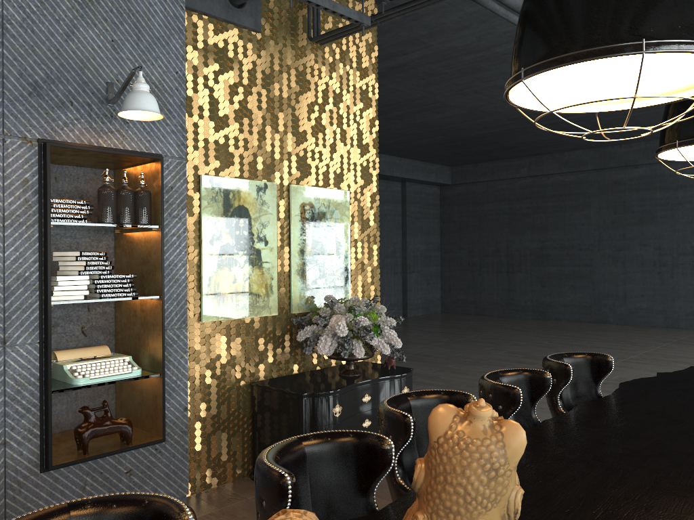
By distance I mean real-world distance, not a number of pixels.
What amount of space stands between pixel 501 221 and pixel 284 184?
12.7 meters

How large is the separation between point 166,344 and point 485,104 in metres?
8.13

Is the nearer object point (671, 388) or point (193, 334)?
point (671, 388)

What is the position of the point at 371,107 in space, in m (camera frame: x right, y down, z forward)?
(0.23, -1.41, 5.77)

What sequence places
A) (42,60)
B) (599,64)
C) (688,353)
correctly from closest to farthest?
(599,64) → (42,60) → (688,353)

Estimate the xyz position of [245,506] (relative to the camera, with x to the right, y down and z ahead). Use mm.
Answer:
(-692, 1724, 4103)

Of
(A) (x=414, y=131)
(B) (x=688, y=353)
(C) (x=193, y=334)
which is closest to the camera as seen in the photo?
(C) (x=193, y=334)

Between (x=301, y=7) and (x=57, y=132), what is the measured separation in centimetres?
256

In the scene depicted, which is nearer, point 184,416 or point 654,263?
point 184,416

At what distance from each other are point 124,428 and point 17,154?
170cm

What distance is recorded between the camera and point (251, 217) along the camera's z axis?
4.68 meters

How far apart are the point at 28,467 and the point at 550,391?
292cm

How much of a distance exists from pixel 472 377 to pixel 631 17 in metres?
7.40

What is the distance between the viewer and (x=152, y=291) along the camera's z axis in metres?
3.88

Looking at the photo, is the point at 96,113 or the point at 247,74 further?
the point at 247,74

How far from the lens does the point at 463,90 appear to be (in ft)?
31.3

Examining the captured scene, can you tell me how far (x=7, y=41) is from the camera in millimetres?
3217

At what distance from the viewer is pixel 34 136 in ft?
10.9

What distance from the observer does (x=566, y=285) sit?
50.6ft

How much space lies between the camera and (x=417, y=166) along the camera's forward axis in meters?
16.4

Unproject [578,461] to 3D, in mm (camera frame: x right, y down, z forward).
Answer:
(864, 776, 2244)

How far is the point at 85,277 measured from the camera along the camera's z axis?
11.5 ft

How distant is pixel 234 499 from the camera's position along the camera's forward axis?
422cm
